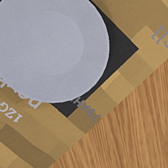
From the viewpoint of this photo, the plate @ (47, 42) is 0.36 meters away.
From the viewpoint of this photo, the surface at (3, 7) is 0.33 meters away.
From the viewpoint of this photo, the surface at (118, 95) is 0.38 meters away.
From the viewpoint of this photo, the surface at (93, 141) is 0.41 meters away.
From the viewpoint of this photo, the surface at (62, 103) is 0.39 meters away.
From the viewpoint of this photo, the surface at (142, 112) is 0.39 meters away.
